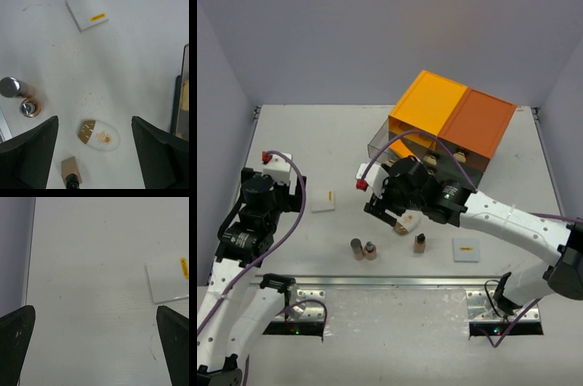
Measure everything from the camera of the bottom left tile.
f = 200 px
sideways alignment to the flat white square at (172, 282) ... 0.125 meters right
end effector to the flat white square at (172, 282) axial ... 0.146 meters
